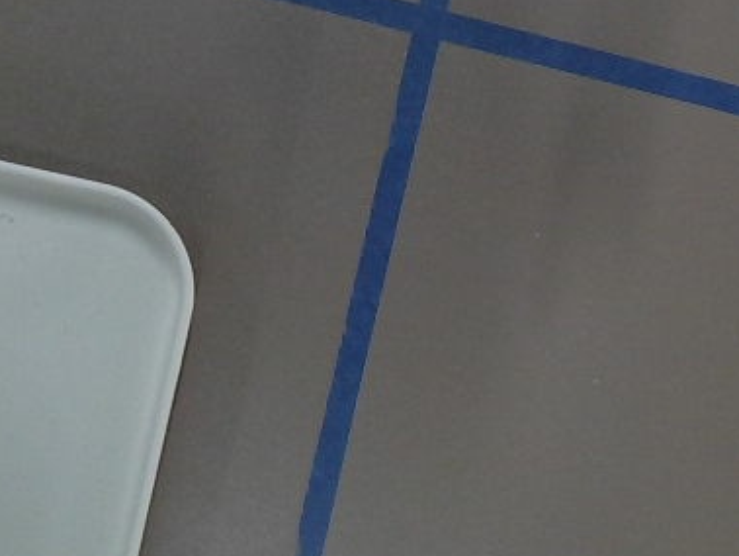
depth of point (503,175) - 313 millimetres.
spatial distance point (589,132) to point (57,44) - 183 millimetres.
point (57,44) depth (from camera) - 296 millimetres.
camera-to-point (618,410) distance - 321 millimetres.
estimated depth of point (18,347) - 296 millimetres.
